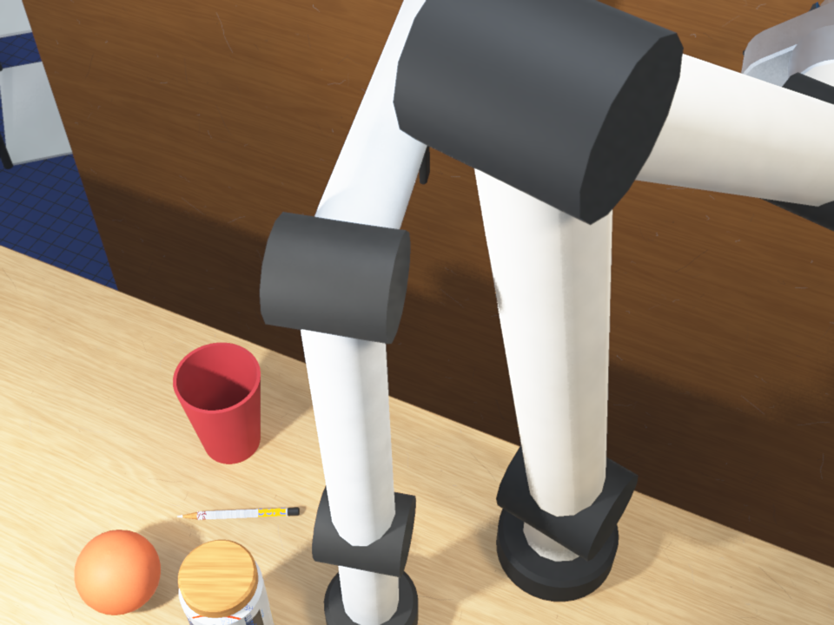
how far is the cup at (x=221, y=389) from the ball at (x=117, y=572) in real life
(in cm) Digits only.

19.4

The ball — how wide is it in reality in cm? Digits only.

6.5

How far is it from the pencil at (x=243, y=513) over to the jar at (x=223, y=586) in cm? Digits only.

15.8

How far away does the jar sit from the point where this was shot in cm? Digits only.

77.6

